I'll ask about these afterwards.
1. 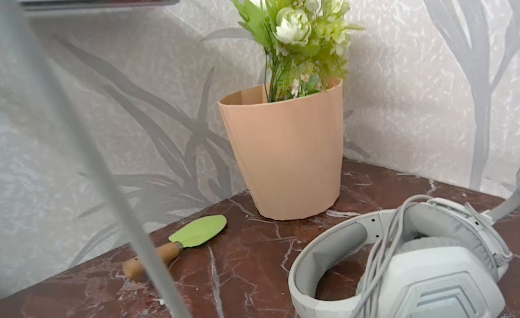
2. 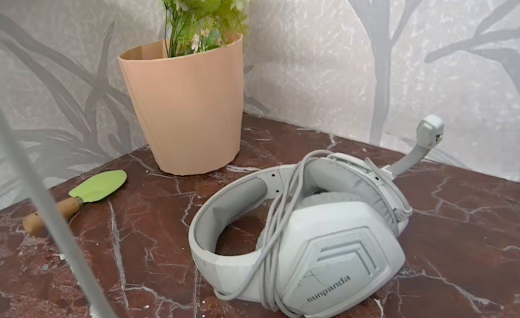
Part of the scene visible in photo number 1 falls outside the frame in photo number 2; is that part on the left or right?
left
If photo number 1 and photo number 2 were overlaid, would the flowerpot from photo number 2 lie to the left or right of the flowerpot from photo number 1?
left
